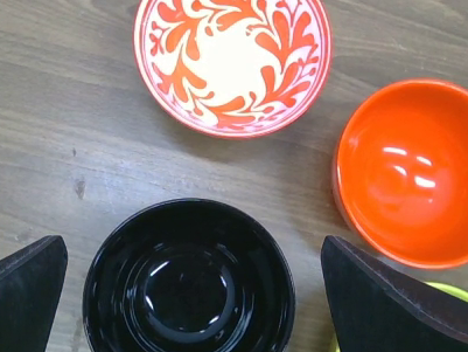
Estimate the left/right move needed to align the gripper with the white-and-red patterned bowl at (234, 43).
Looks like 0.021 m to the right.
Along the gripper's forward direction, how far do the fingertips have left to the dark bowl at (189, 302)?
Around 0.047 m forward.
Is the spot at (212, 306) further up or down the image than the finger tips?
The spot at (212, 306) is further down in the image.
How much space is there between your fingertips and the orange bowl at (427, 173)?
It's 0.208 m.
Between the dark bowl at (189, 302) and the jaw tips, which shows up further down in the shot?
The dark bowl at (189, 302) is further down in the shot.
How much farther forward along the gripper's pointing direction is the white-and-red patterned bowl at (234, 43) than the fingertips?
That'd be 0.188 m.
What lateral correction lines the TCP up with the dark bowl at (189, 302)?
Just about 0.007 m to the left.
